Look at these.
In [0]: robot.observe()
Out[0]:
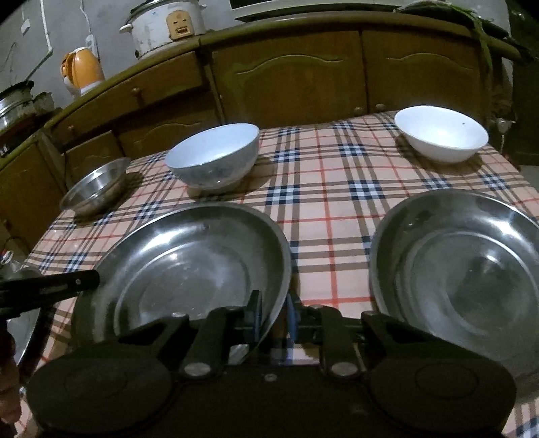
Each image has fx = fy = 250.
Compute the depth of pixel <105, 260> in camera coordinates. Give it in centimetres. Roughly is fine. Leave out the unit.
20

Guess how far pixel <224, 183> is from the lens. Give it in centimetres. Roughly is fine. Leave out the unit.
29

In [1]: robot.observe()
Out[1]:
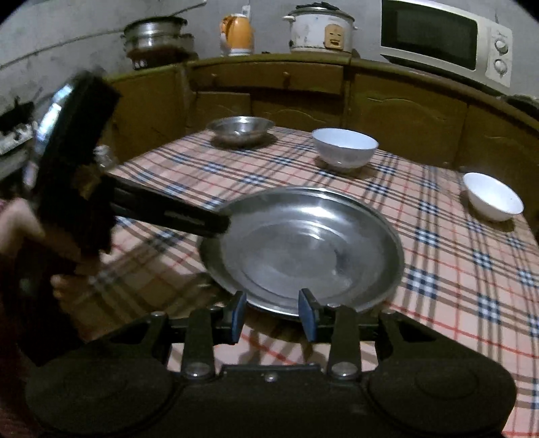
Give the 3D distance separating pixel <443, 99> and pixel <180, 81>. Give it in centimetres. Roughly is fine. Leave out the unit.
109

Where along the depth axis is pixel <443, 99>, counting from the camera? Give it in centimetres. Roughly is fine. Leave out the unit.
51

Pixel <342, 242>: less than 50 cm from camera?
Yep

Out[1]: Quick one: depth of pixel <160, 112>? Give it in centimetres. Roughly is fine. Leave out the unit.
105

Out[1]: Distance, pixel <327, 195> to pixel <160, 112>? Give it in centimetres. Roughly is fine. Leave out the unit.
111

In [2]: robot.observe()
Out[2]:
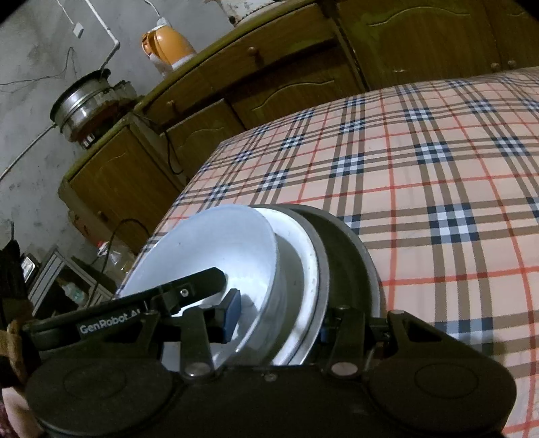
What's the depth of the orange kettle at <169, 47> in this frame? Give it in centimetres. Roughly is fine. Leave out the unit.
65

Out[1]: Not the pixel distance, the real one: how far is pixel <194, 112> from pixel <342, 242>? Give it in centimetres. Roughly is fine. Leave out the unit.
109

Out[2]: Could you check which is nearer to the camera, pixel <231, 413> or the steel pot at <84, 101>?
pixel <231, 413>

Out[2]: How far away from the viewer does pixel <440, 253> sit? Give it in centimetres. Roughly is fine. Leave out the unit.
15

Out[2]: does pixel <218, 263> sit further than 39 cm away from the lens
Nope

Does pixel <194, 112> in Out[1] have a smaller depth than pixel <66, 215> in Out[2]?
Yep

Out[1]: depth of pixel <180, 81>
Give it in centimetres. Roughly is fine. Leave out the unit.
98

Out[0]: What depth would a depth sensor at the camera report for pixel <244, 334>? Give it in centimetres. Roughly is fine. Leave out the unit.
9

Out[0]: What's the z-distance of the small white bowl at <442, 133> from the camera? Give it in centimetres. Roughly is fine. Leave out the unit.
31

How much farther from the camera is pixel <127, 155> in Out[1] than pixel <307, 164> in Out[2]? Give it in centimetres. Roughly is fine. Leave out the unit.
83

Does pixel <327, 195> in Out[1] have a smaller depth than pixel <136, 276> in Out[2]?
Nope

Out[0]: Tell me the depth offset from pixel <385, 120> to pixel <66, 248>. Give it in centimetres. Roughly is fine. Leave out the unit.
-10

